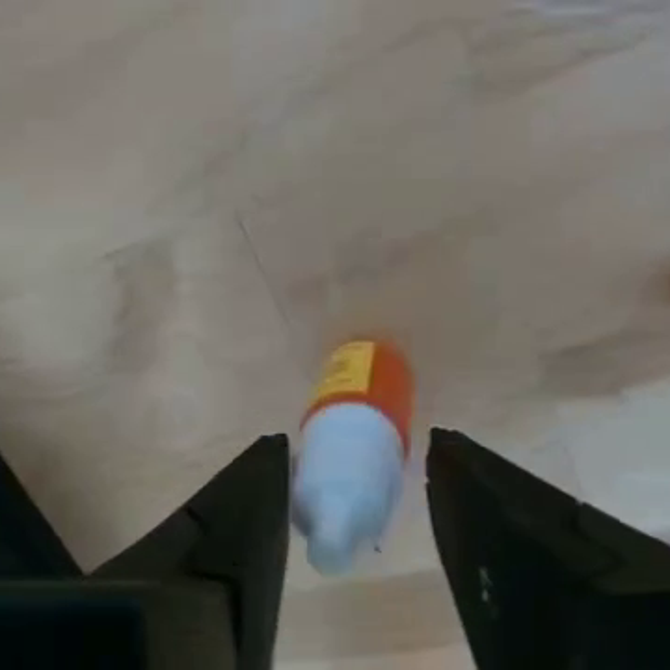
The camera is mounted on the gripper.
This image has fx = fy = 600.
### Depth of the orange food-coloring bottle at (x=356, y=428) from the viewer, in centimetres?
approximately 9.6cm

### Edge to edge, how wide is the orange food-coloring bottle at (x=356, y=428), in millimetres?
approximately 17mm

